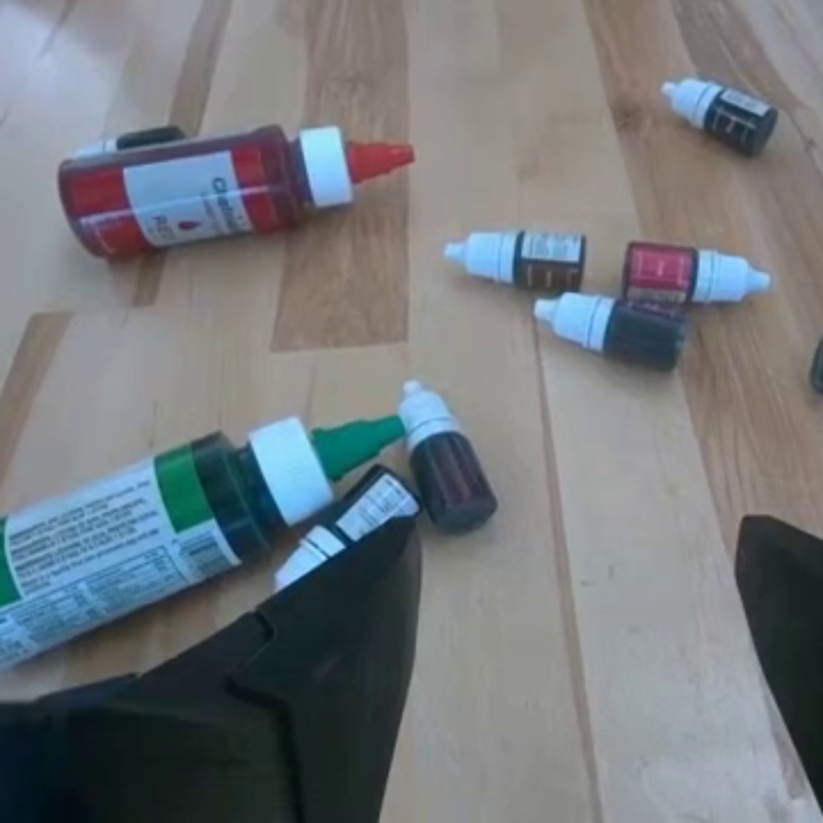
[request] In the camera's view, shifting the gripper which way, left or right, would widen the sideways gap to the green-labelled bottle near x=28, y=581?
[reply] Right.
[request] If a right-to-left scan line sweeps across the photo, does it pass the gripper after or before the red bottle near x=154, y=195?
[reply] Before.
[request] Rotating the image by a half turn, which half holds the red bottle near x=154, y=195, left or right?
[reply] Right.
